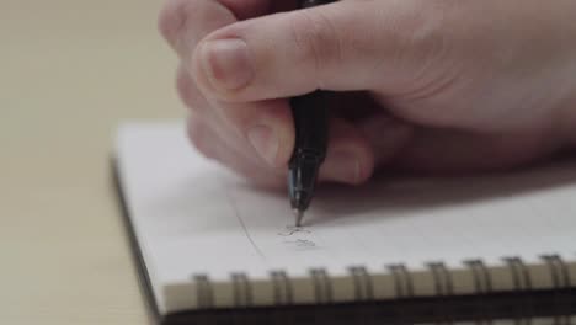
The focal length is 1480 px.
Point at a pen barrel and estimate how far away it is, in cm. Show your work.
Position in the image: (310, 127)
Edge pixels: (309, 161), (312, 92)
Size in pixels = √((312 - 309)² + (161 - 92)²) = 69 px
True size ≈ 2.0 cm
Distance from the camera = focal length × true size / size in pixels = 1480 × 2.0 / 69 = 42.9 cm
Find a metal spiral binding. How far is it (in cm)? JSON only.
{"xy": [401, 281], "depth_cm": 34.7}
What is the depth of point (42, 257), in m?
0.413
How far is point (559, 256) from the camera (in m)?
0.356
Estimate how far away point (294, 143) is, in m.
0.420
